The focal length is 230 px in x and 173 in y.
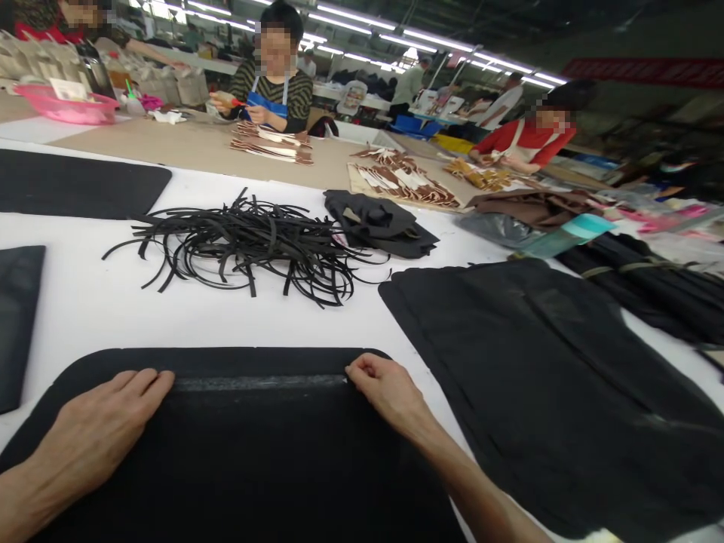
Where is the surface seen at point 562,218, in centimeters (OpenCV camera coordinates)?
(52.7, -19.8, 80.0)

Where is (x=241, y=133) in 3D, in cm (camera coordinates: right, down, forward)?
(-54.1, -84.7, 92.8)

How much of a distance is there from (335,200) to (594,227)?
25.18 inches

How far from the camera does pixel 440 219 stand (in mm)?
920

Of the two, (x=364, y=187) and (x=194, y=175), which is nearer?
(x=194, y=175)

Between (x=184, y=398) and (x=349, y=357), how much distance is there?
0.227 metres

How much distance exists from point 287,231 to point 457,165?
1.409 m

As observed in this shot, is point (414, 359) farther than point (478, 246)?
No

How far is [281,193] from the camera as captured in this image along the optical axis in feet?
2.174

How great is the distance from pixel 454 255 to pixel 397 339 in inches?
17.25

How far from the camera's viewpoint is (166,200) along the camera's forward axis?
1.473ft

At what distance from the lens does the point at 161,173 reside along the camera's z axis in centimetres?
51.1

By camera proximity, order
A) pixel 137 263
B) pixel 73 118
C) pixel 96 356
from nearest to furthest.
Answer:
pixel 96 356, pixel 137 263, pixel 73 118

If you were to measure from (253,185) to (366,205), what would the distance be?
360 mm

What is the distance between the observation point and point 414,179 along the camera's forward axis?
3.417 feet

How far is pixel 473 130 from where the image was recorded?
5.849 m

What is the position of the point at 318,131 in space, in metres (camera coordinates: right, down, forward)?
(-0.324, -1.421, 1.684)

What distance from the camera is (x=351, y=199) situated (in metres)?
0.738

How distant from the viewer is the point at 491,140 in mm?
1759

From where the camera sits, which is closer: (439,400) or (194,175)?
(439,400)

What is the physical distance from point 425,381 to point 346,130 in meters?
2.271

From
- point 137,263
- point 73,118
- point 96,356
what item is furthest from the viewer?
point 73,118

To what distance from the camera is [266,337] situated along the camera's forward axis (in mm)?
335
